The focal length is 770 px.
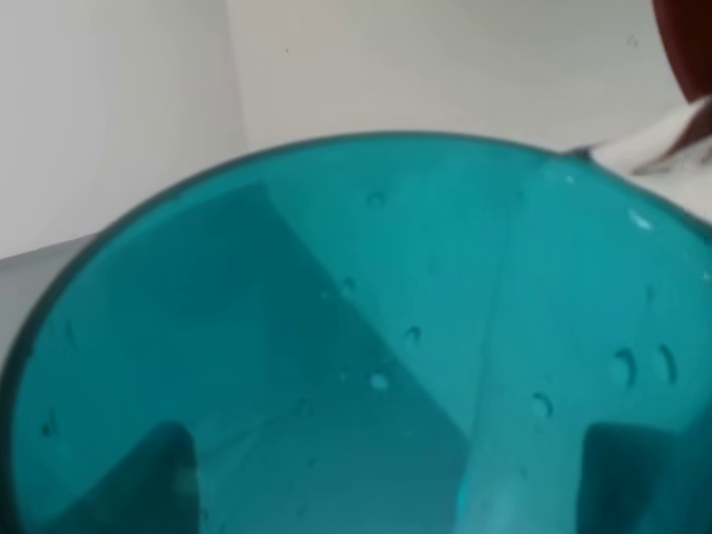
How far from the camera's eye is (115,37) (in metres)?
0.48

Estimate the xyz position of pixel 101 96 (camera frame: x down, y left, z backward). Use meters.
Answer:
(-0.109, 0.163, -0.494)

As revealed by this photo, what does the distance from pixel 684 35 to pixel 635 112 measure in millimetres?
163

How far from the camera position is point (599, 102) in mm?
280

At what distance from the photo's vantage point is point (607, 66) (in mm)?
269

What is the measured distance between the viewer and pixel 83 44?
470mm

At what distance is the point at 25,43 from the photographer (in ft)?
1.47

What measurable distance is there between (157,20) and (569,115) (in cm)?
30.2

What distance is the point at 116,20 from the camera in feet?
1.56

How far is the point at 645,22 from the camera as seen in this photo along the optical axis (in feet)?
0.81

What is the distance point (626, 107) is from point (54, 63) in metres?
0.35

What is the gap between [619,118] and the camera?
273 millimetres

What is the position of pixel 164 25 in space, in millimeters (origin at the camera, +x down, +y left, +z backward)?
(-155, 123, -495)

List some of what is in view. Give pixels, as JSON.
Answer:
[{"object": "cup", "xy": [374, 371]}]
